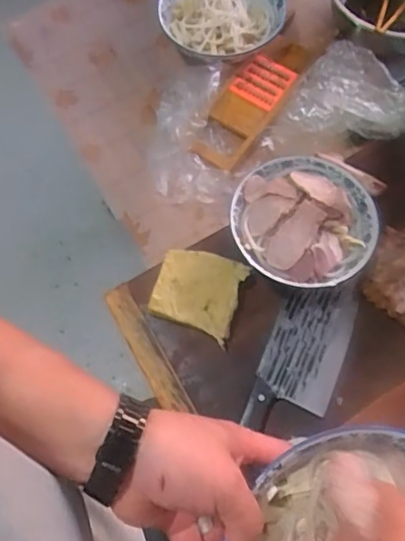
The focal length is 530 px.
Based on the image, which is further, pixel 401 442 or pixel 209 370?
pixel 209 370

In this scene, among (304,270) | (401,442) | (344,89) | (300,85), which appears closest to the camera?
(401,442)

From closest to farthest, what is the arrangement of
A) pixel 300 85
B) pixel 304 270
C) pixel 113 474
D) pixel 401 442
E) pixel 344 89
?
1. pixel 113 474
2. pixel 401 442
3. pixel 304 270
4. pixel 344 89
5. pixel 300 85

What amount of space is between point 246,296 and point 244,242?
0.090 meters

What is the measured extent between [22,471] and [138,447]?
7.1cm

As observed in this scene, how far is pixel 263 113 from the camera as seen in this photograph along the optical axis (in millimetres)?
856

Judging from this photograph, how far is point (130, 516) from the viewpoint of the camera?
36.8 cm

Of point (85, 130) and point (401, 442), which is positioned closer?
point (401, 442)

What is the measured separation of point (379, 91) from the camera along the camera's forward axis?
2.567 ft

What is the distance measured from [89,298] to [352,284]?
1.170 metres

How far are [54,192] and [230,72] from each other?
94.7 centimetres

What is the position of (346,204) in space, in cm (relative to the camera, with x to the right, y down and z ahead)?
(18.8, -8.6, 68.4)

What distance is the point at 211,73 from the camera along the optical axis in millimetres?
829

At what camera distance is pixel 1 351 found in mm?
364

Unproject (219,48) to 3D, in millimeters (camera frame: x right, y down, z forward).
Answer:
(30, -385, 875)

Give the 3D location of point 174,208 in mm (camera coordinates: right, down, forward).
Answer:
(-45, -98, 826)

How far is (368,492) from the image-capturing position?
1.118 feet

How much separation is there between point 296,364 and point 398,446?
0.984ft

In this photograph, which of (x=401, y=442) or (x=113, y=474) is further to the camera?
(x=401, y=442)

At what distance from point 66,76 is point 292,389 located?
66.4 centimetres

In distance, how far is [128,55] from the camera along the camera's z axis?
0.924 m

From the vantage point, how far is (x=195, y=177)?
0.806 m

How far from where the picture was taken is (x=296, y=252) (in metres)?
0.670
